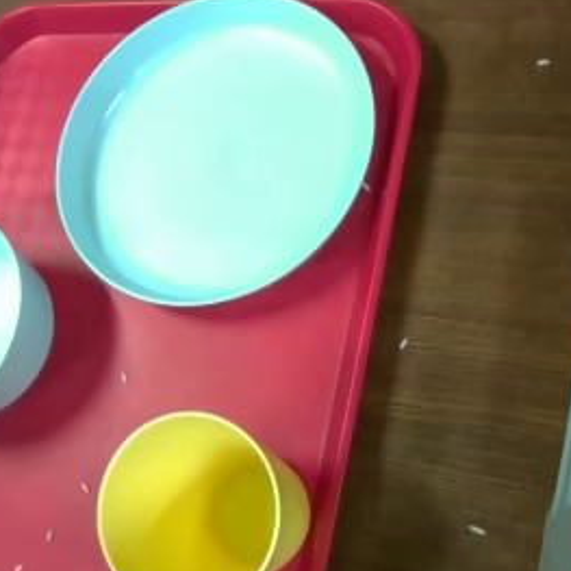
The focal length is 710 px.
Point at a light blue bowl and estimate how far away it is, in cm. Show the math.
Position in the image: (218, 137)
Endpoints: (94, 270), (337, 28)
Size in pixels = √((337 - 94)² + (270 - 28)²) = 343 px
Actual size ≈ 18.6 cm
Distance from the camera = focal length × actual size / size in pixels = 710 × 18.6 / 343 = 38.5 cm
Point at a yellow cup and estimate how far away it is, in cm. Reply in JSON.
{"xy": [202, 500], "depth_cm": 33.4}
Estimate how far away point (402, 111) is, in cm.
36.1
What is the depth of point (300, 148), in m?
0.38
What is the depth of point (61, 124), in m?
0.44
